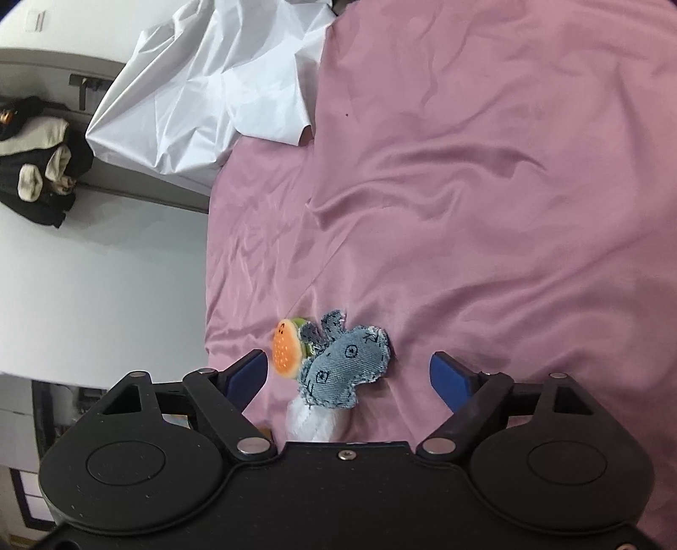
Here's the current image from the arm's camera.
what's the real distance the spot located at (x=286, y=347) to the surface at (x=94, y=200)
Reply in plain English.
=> Best guess: 1.518 m.
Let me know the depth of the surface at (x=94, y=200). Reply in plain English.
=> Roughly 1.118 m.
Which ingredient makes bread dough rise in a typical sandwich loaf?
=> Yeast
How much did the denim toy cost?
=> I can't tell from the photo.
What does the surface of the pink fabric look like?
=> It is wrinkled, with soft folds running across it.
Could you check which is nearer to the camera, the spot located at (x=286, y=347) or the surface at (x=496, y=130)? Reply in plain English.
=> The surface at (x=496, y=130) is closer.
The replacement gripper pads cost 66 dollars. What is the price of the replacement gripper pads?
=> 66 dollars
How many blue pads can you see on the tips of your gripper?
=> There are two blue pads, one on each finger.
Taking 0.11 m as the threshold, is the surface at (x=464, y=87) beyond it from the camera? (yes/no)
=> yes
